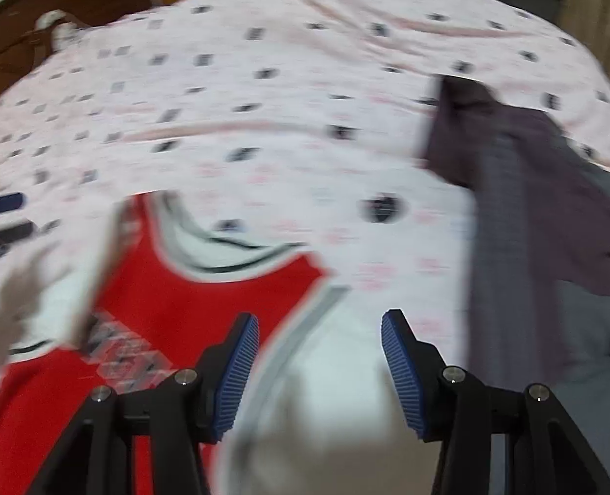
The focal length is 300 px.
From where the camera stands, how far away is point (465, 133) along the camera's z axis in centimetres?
24.9

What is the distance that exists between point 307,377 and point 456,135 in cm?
26.0

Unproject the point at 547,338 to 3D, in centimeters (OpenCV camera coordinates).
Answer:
(17.6, 6.9, 16.0)

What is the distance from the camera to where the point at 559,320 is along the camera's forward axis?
16.6 centimetres

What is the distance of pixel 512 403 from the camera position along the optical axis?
63 millimetres

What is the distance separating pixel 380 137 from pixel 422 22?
35.9 centimetres

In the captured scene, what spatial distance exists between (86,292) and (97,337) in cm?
5.0

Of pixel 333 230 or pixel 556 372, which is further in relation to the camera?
pixel 333 230

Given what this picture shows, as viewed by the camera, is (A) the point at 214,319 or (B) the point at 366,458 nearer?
(B) the point at 366,458

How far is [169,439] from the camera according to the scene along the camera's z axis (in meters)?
0.054

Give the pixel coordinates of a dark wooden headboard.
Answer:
(33, 22)

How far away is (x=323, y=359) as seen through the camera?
19.4 centimetres

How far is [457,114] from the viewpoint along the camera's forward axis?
0.256 metres

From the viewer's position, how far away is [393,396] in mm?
174

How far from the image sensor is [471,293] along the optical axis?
0.615 feet

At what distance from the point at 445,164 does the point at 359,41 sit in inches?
14.86

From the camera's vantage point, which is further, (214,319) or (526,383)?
(214,319)

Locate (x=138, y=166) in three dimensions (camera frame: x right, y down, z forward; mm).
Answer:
(-222, -105, 345)
